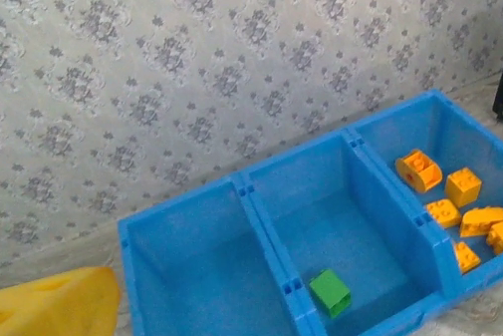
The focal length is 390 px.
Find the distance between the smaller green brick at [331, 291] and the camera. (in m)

Approximately 0.447m.

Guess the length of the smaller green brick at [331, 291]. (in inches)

Somewhere around 1.9in.

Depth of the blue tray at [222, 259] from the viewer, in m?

I'd say 0.529m.

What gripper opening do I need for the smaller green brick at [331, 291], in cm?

About 3.4cm, judging by the image.

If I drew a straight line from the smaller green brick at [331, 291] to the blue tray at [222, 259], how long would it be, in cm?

Somewhere around 16.4cm.

